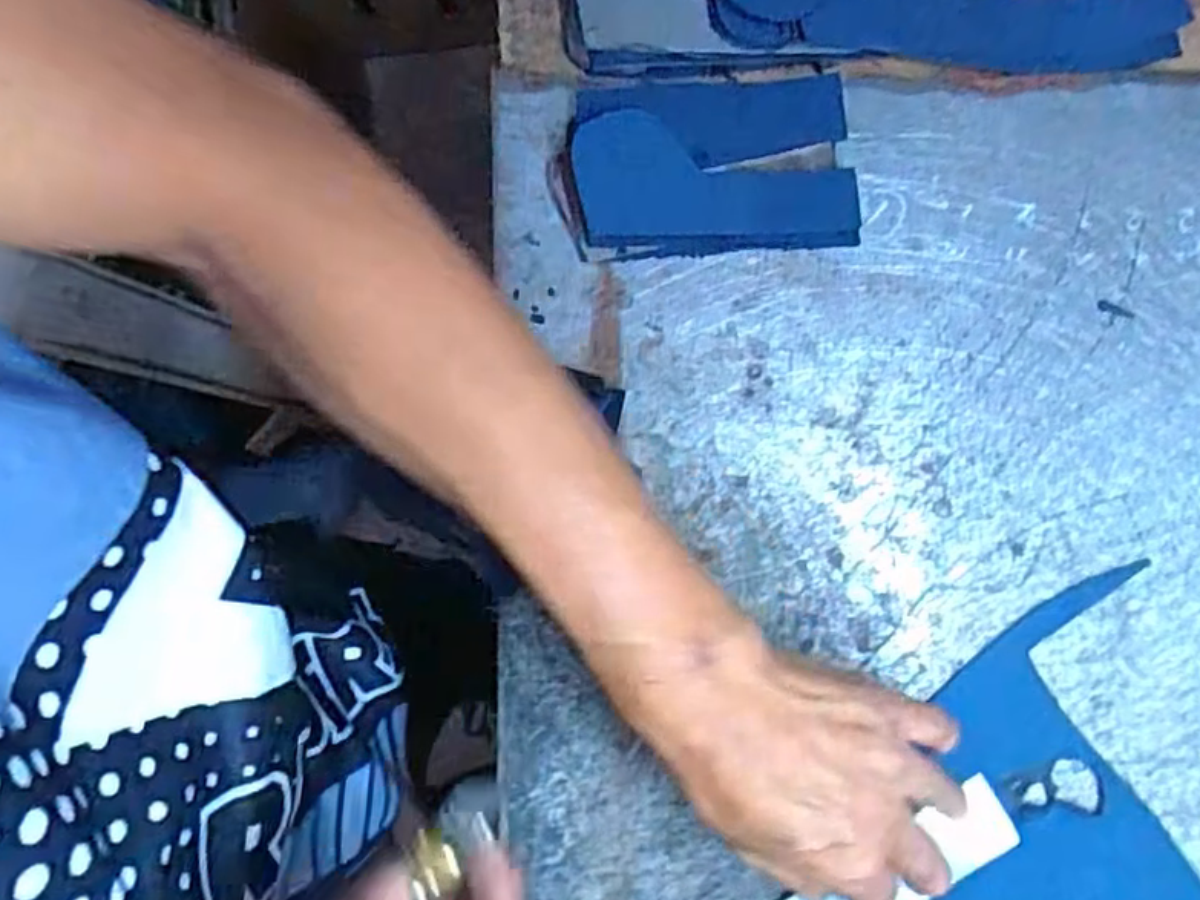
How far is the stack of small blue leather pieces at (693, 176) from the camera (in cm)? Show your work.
Endpoints: (564, 188), (856, 174)
True span ≈ 14.8 cm
Span in pixels = √((856 - 564)² + (188 - 174)²) = 292 px
Focal length ≈ 920 px
Distance from the camera = focal length · true span / span in pixels = 920 · 14.8 / 292 = 46.6 cm
